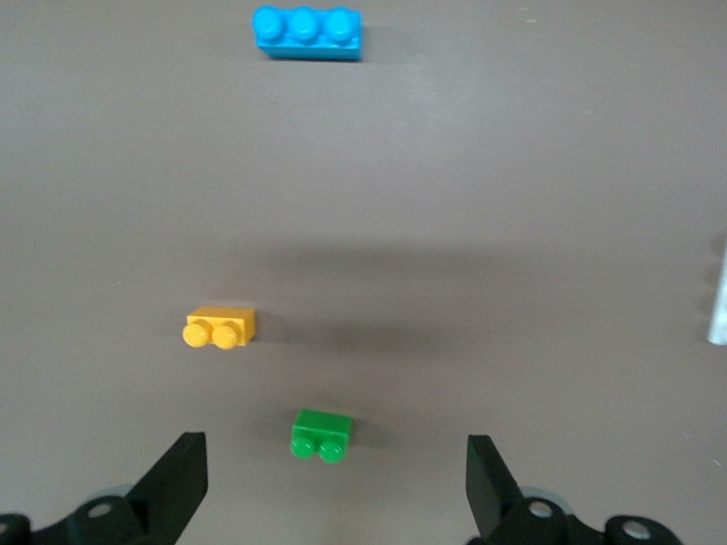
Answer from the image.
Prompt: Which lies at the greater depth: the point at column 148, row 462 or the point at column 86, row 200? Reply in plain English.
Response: Of the pair the point at column 148, row 462 and the point at column 86, row 200, the one farther out is the point at column 148, row 462.

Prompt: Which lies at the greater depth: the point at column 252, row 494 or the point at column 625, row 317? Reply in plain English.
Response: Of the pair the point at column 252, row 494 and the point at column 625, row 317, the one farther out is the point at column 252, row 494.

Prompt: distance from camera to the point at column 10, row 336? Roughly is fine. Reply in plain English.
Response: The estimated depth of the point at column 10, row 336 from the camera is 21 inches.

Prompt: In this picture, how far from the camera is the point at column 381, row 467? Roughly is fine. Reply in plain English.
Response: In camera coordinates, the point at column 381, row 467 has a depth of 21 inches.

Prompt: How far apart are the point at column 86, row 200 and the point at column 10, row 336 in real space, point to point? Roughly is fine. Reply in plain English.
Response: The estimated distance from the point at column 10, row 336 to the point at column 86, row 200 is 8 inches.

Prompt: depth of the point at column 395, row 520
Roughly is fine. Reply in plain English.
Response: In this image, the depth of the point at column 395, row 520 is roughly 22 inches.

